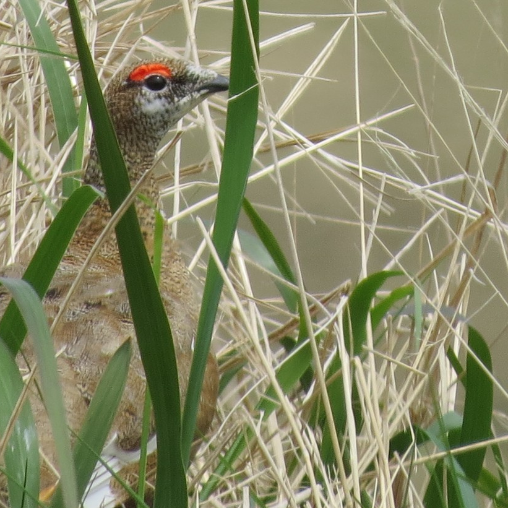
Tell me the distance from the camera to the bird. Answer in a sentence.

Measured from the camera, the bird is 70.7 centimeters away.

